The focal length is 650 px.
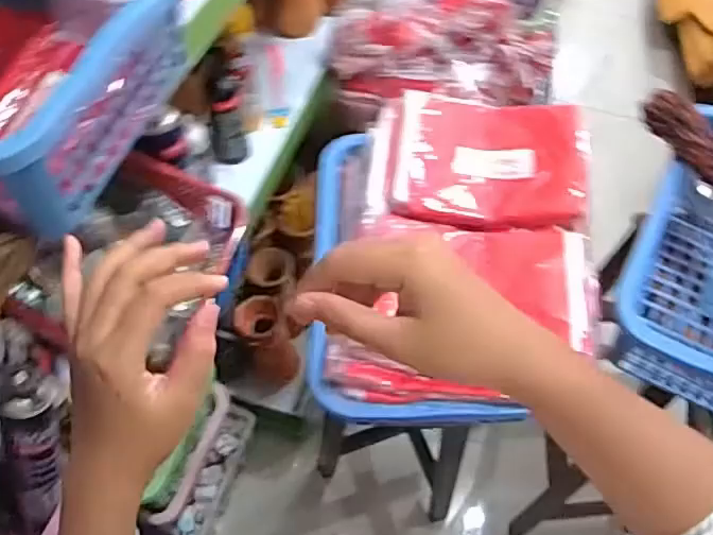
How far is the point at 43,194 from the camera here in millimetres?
469

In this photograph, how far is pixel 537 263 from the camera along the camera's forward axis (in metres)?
0.747

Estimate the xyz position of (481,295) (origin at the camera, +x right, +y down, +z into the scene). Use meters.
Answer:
(0.064, 0.015, 0.331)

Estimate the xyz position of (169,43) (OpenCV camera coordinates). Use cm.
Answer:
(-18.4, -21.1, 58.3)

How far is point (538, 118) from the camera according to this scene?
847 mm

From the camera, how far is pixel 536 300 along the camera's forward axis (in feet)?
2.362

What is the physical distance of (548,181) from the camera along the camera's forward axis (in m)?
0.802

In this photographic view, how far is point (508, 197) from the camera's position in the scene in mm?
810

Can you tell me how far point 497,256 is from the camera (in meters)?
0.778

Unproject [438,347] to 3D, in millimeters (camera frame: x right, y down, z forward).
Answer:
(42, 42, 333)

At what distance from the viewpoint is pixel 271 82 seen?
4.007 feet

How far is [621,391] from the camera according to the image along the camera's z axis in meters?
0.335
